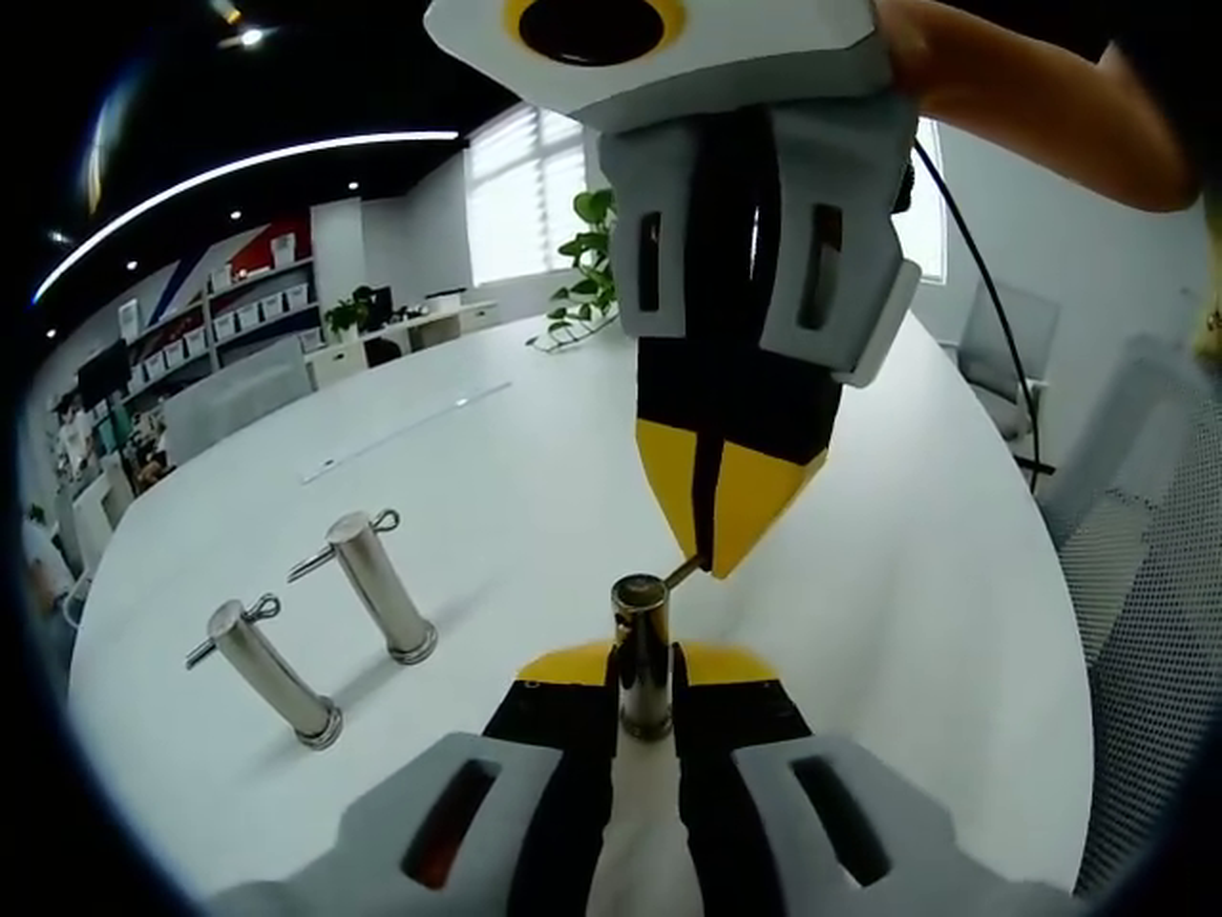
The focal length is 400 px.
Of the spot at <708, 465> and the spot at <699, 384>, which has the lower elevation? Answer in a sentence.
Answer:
The spot at <708, 465> is lower.
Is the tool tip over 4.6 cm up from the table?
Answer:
No.
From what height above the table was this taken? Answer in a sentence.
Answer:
It's 13.2 cm up.
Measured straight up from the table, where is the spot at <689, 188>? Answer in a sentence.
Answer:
It's 15.2 cm up.
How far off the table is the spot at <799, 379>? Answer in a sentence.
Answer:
It's 10.8 cm up.
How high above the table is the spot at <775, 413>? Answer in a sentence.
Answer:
It's 10.0 cm up.
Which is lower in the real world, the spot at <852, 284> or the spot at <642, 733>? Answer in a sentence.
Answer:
The spot at <642, 733> is lower.
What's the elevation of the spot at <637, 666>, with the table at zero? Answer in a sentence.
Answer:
Its height is 4.2 cm.
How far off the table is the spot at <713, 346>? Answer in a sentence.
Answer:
Its height is 11.2 cm.
